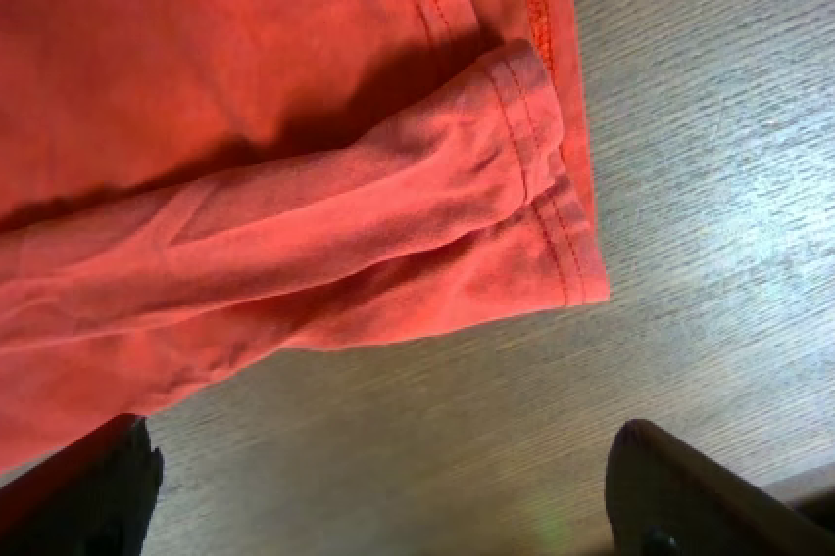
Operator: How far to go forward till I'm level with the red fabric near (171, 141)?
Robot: 13.4 cm
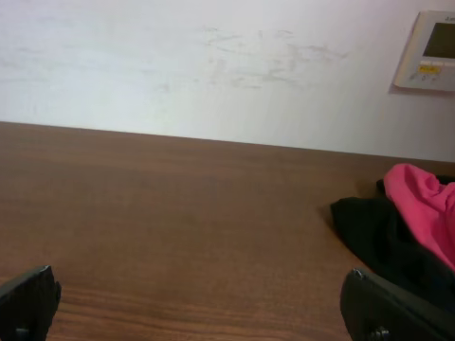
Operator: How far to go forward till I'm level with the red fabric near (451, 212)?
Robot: 24.4 cm
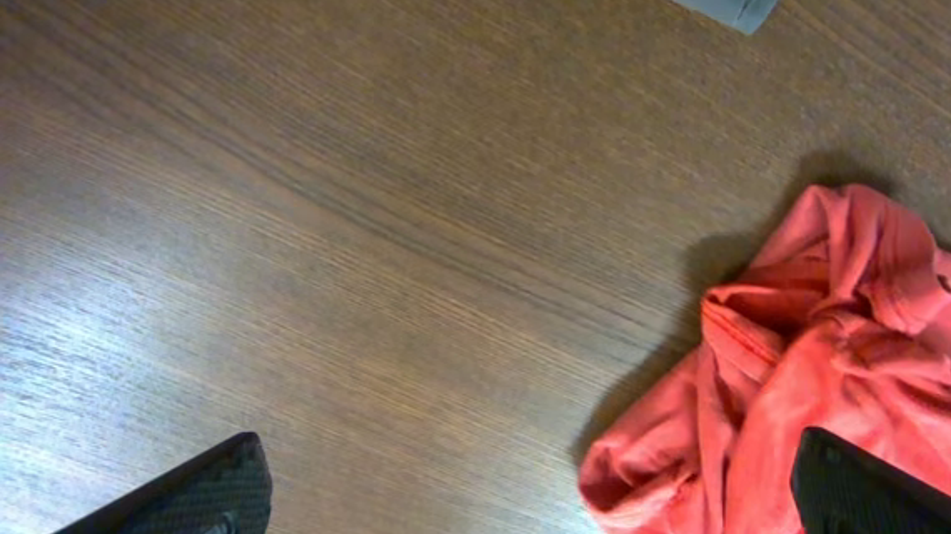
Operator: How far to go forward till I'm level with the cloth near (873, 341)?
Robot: 12.3 cm
